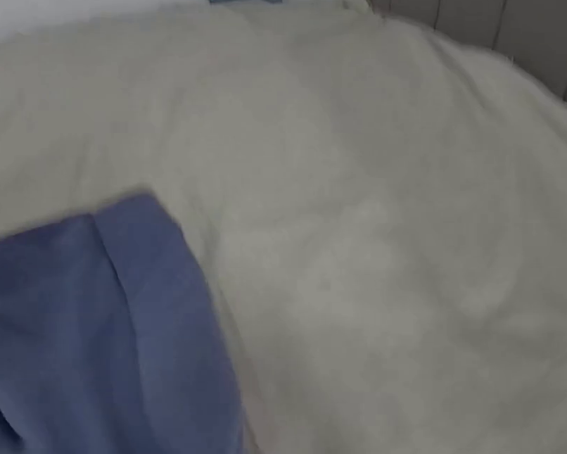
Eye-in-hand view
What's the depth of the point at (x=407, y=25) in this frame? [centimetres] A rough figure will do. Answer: roughly 63 centimetres
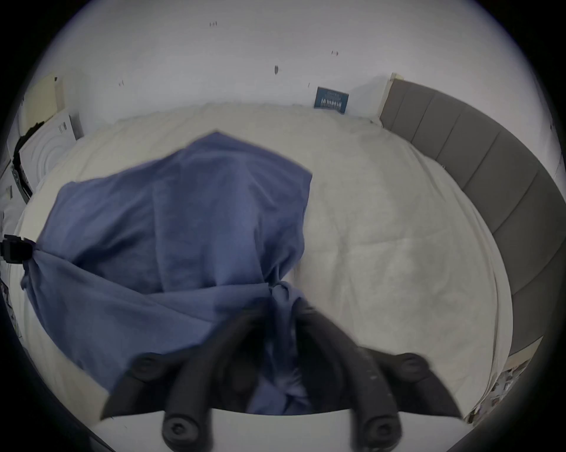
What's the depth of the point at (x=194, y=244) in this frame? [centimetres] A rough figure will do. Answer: roughly 14 centimetres
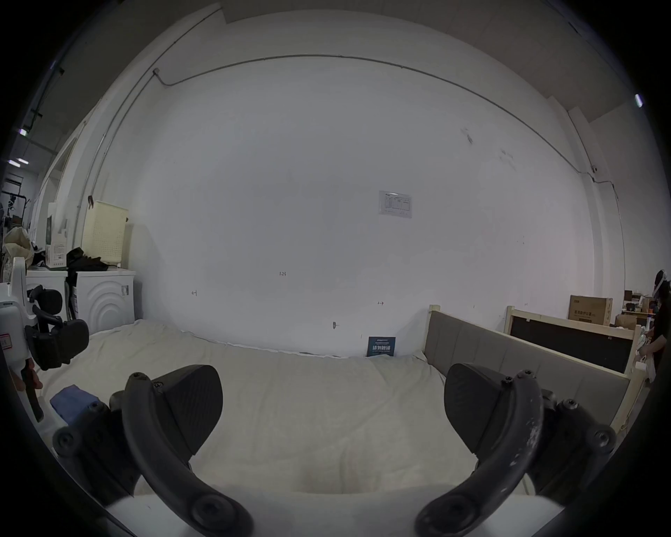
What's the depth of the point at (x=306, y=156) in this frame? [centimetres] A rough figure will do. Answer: roughly 120 centimetres
